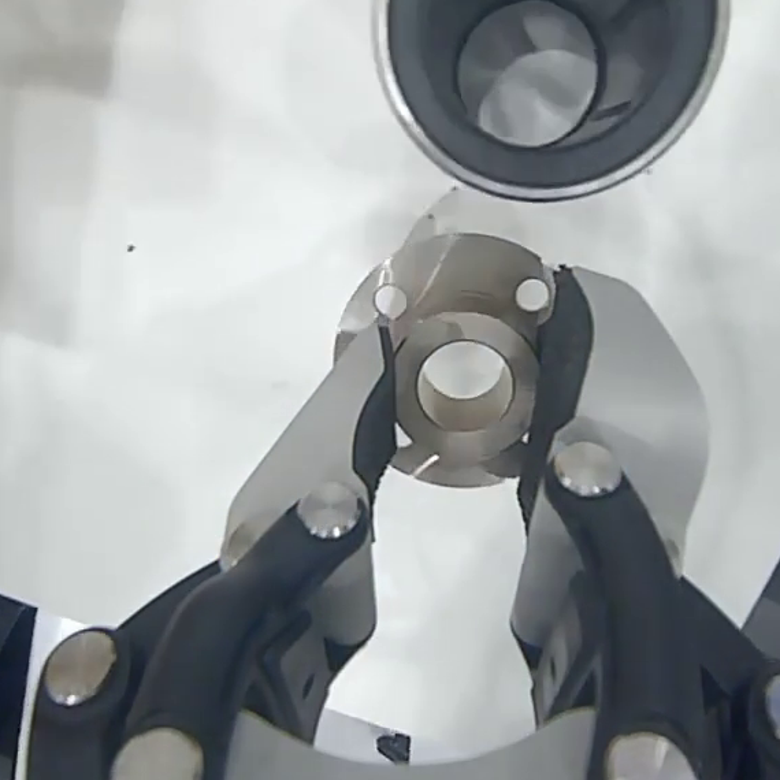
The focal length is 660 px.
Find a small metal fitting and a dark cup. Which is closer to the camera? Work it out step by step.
Small metal fitting: pixel (459, 288), depth ≈ 12.5 cm
Dark cup: pixel (418, 28), depth ≈ 9.9 cm
Compare the depths: 9.9 < 12.5
Closer: dark cup
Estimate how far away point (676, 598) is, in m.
0.074
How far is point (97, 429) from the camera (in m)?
0.201
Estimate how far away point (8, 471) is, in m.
0.209
